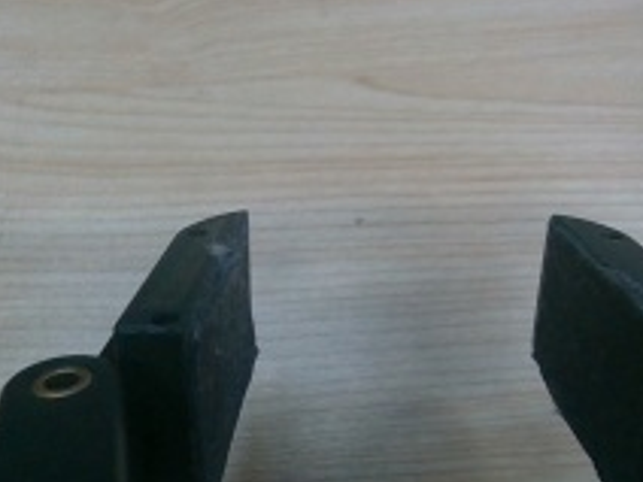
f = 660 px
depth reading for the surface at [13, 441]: 6.1 cm
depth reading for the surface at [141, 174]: 14.8 cm
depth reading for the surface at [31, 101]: 15.8 cm
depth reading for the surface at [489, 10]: 17.5 cm
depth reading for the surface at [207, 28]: 17.0 cm
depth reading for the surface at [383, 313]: 13.2 cm
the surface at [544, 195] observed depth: 14.6 cm
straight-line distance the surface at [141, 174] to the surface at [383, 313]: 6.3 cm
